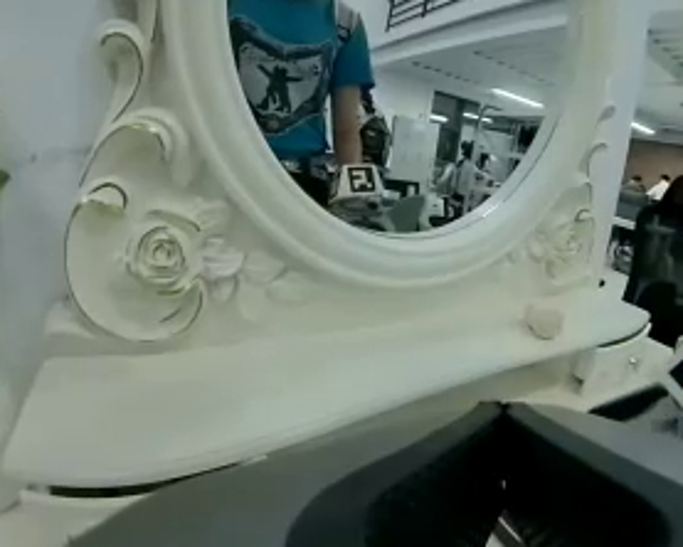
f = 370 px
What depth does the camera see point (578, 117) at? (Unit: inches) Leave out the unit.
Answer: 16.7
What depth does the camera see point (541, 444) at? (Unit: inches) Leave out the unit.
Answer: 3.1
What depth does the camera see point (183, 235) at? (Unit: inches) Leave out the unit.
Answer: 12.5
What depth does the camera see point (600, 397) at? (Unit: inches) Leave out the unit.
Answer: 16.2
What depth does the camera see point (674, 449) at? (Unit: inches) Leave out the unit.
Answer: 2.2
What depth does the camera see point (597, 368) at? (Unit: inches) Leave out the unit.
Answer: 15.8
